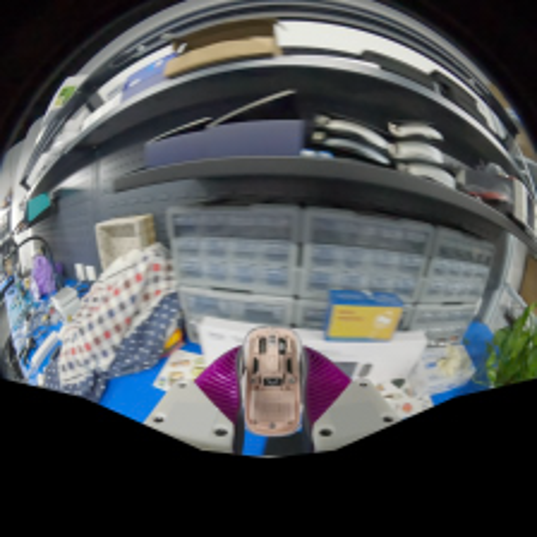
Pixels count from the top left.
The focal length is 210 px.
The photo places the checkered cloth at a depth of 408mm.
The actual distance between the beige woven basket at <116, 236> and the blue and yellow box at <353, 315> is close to 828mm.
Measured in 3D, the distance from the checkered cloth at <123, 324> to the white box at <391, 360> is 652mm.
